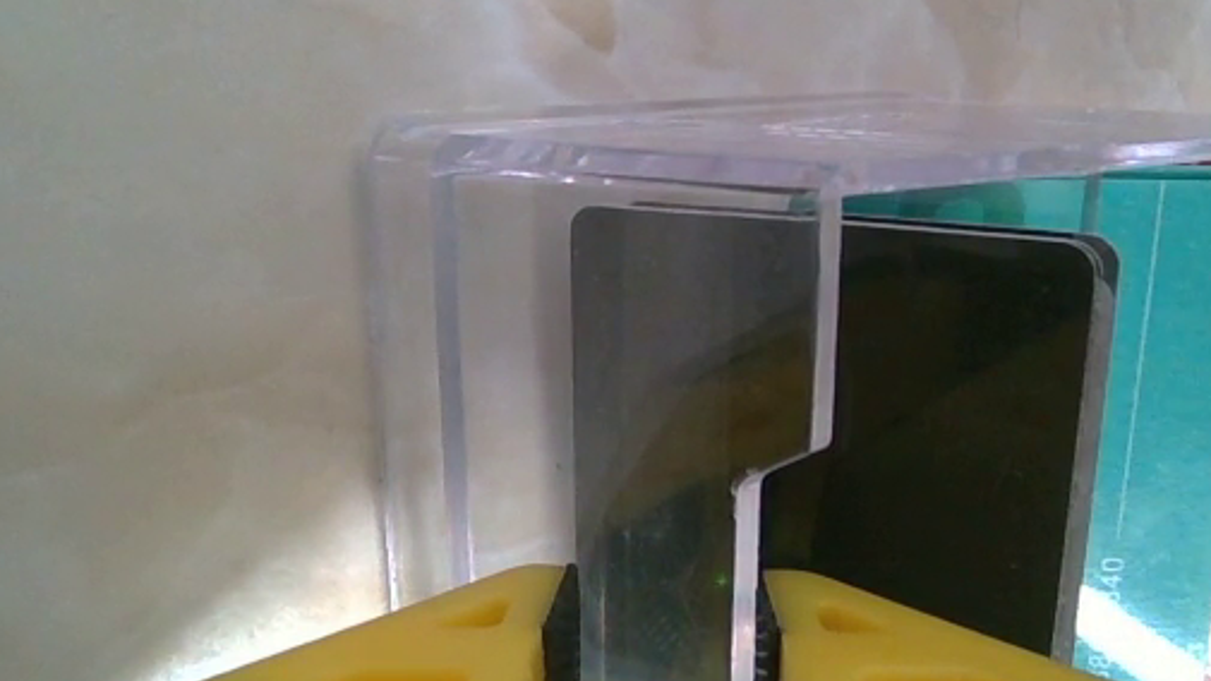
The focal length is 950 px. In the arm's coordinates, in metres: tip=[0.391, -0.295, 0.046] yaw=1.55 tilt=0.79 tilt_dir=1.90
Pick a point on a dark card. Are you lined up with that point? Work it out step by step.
Dark card: at (960, 430)
Spot straight below the gripper: (663, 613)
Gap right in the image: about 0.023 m
Gap up in the image: about 0.018 m
Image right, in the arm's axes = (cos(yaw), sin(yaw)) = (cos(1.55), sin(1.55)) = (0.021, 1.000)
Image up, in the arm's axes = (-sin(yaw), cos(yaw)) = (-1.000, 0.021)
Move = gap right * image right + gap up * image up = 0.023 * (0.021, 1.000) + 0.018 * (-1.000, 0.021) = (-0.018, 0.023) m
Target = tip + move = (0.391, -0.295) + (-0.018, 0.023) = (0.373, -0.272) m
Distance to move = sqrt((-0.018)^2 + 0.023^2) = 0.029 m
Lined up (within 0.02 m)? 0.029 >= 0.02, so no
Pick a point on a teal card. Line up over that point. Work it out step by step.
Teal card: at (1188, 406)
Spot straight below the gripper: (663, 613)
Gap right in the image: about 0.058 m
Gap up in the image: about 0.015 m
Image right, in the arm's axes = (cos(yaw), sin(yaw)) = (cos(1.55), sin(1.55)) = (0.021, 1.000)
Image up, in the arm's axes = (-sin(yaw), cos(yaw)) = (-1.000, 0.021)
Move = gap right * image right + gap up * image up = 0.058 * (0.021, 1.000) + 0.015 * (-1.000, 0.021) = (-0.014, 0.058) m
Target = tip + move = (0.391, -0.295) + (-0.014, 0.058) = (0.377, -0.237) m
Distance to move = sqrt((-0.014)^2 + 0.058^2) = 0.060 m
Lined up before moving (within 0.02 m)? 0.060 >= 0.02, so no
